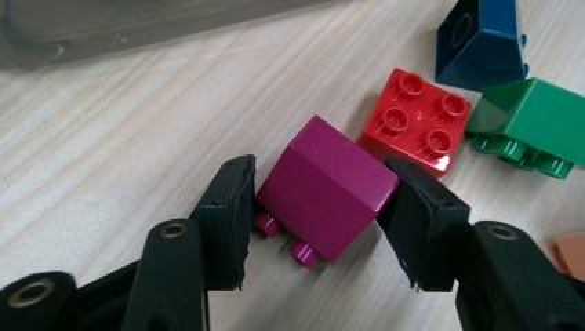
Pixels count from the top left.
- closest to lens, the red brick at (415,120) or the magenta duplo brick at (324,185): The magenta duplo brick.
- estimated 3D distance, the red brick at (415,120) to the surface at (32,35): 161 millimeters.
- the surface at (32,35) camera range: 127 millimeters.
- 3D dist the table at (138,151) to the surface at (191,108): 26 millimeters.
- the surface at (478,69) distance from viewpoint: 123 millimeters.
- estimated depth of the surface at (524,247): 61 millimeters.
